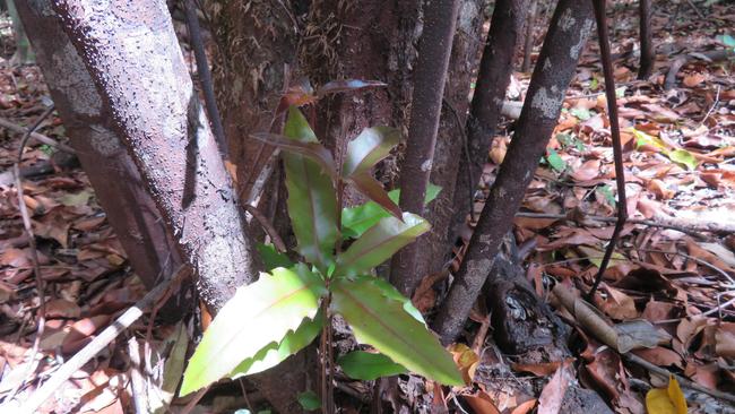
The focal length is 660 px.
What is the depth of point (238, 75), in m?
0.83
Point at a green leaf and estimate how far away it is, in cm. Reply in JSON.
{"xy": [310, 197], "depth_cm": 62.1}
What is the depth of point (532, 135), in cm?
73.4
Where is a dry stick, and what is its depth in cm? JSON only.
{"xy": [33, 251], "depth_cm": 77.1}
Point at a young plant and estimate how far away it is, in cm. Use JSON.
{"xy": [327, 274], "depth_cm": 62.1}
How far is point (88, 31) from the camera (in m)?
0.50
